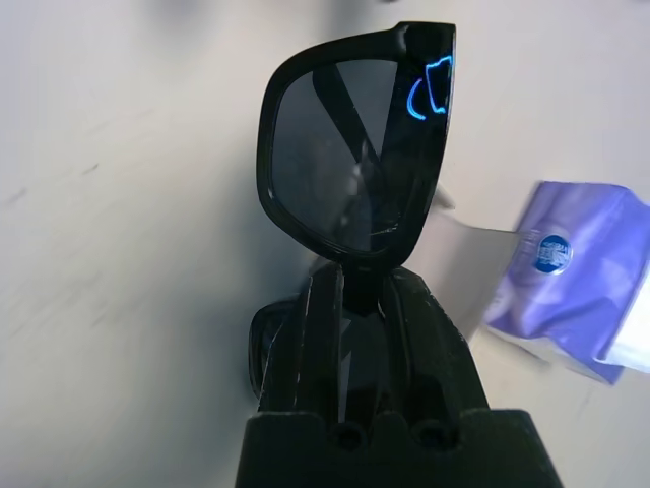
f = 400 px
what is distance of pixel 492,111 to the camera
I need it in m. 0.266
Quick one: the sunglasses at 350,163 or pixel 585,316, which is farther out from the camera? pixel 585,316
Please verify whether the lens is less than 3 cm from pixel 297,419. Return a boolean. false
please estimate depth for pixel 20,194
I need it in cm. 16.1
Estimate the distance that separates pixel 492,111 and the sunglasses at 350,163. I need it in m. 0.199
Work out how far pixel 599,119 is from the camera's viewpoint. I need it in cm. 31.9
